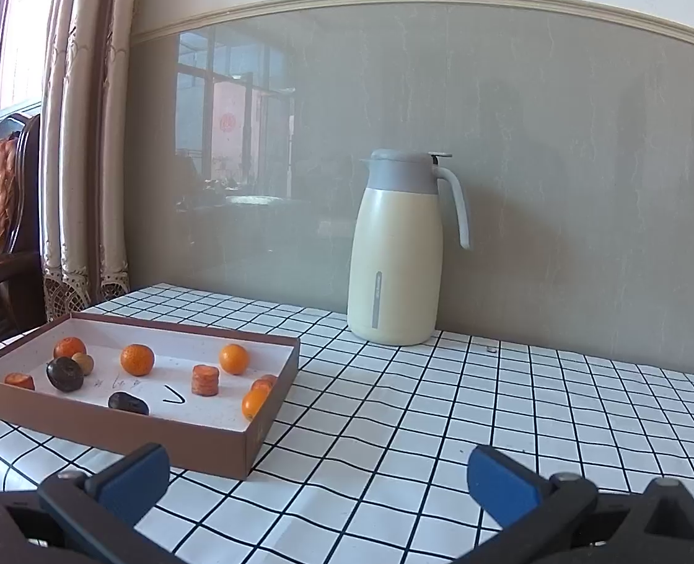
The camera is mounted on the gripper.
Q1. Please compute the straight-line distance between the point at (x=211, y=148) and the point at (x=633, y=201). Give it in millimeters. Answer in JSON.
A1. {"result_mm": 743}

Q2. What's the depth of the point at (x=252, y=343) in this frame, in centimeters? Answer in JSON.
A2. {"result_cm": 53.0}

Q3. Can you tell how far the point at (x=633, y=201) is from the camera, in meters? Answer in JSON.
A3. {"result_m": 0.611}

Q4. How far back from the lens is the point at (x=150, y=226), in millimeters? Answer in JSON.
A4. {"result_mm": 913}

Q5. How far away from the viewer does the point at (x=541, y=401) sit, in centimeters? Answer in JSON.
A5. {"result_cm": 50.3}

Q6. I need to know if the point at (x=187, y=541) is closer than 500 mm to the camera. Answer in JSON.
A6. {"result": true}

